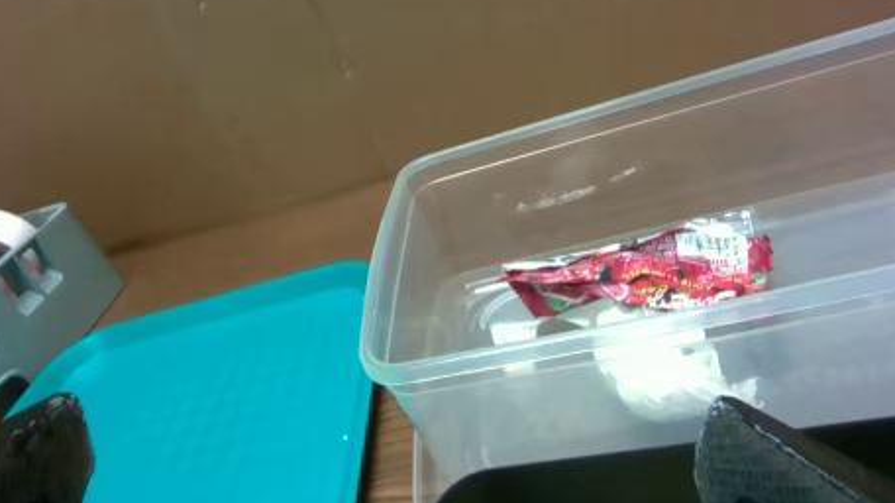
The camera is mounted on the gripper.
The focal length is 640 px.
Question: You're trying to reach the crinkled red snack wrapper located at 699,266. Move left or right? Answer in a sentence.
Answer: To grasp the crinkled red snack wrapper located at 699,266, the jaws have to slide right.

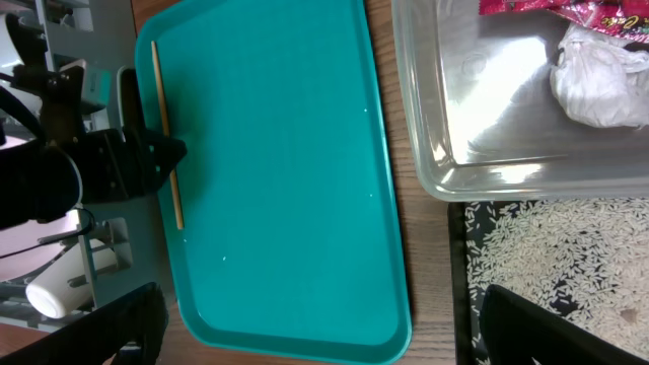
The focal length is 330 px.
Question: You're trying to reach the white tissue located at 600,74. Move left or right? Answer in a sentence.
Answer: To grasp the white tissue located at 600,74, the jaws have to slide right.

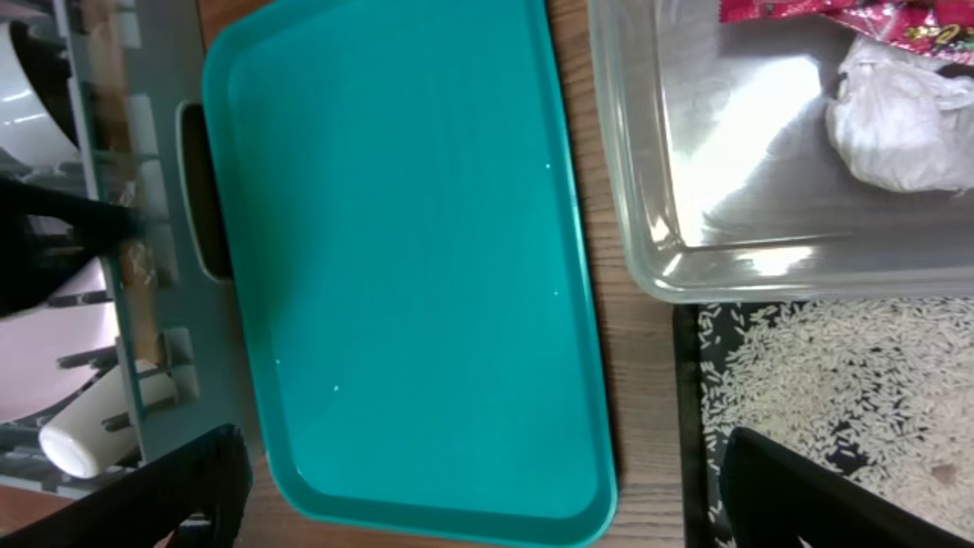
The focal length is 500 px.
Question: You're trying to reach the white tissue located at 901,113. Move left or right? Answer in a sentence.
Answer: To grasp the white tissue located at 901,113, the jaws have to slide right.

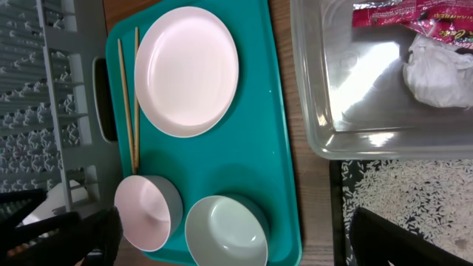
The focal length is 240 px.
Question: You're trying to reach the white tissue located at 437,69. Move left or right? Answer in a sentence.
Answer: To grasp the white tissue located at 437,69, the jaws have to slide right.

